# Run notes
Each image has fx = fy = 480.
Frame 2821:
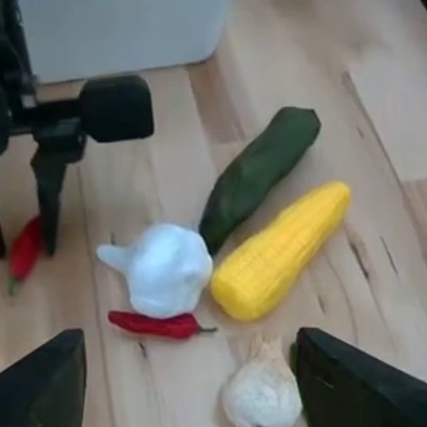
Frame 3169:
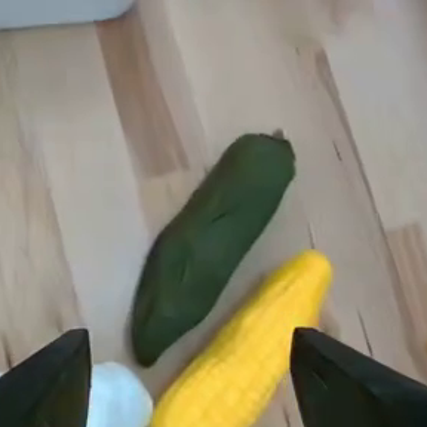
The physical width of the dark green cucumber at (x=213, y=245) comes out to 3.9 cm.
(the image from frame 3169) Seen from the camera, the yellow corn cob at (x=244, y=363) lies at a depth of 21.0 cm.
